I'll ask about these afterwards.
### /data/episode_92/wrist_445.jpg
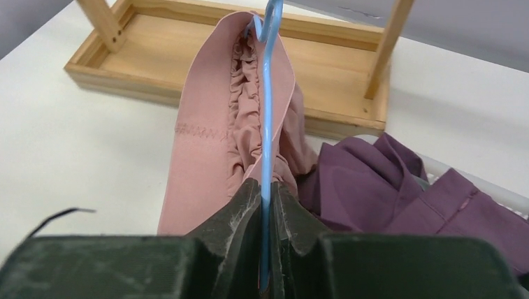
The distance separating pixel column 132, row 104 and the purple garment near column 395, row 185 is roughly 46.8 cm.
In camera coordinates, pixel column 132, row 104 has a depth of 56.1 cm.
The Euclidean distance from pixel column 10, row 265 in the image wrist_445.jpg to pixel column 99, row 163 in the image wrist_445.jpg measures 53.2 cm.
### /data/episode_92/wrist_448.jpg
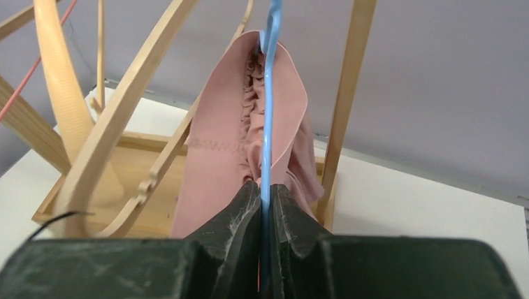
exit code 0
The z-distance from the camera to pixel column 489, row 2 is 38.5 cm.
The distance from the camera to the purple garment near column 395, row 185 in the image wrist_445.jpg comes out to 34.5 cm.
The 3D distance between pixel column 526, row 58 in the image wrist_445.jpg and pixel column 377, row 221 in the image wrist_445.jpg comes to 53.9 cm.
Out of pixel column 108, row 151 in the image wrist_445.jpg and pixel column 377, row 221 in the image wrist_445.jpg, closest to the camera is pixel column 377, row 221 in the image wrist_445.jpg.
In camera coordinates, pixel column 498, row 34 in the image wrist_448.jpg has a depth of 40.9 cm.
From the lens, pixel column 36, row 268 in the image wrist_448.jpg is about 3.2 cm away.
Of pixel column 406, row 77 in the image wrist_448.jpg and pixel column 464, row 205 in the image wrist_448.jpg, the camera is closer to pixel column 406, row 77 in the image wrist_448.jpg.
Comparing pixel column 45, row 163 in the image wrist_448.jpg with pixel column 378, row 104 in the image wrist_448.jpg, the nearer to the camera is pixel column 378, row 104 in the image wrist_448.jpg.
